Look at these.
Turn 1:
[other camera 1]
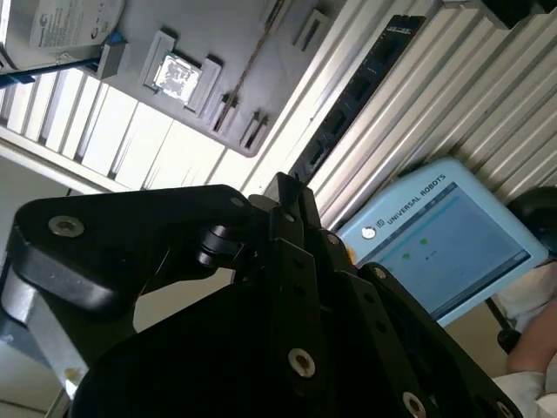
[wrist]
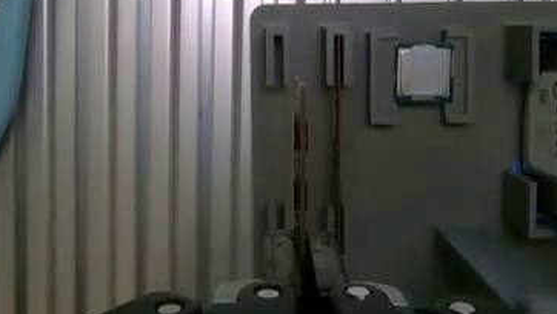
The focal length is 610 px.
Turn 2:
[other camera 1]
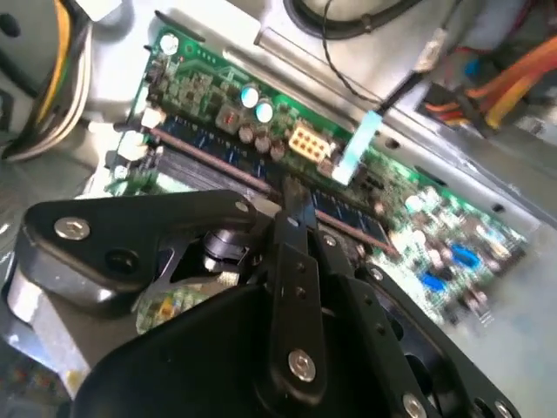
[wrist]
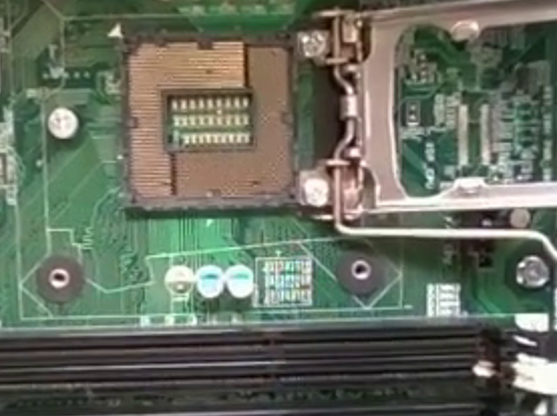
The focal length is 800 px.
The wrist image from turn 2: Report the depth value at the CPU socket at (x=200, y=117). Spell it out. One hundred ninety-four millimetres
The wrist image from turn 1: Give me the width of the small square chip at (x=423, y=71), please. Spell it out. Thirty-three millimetres
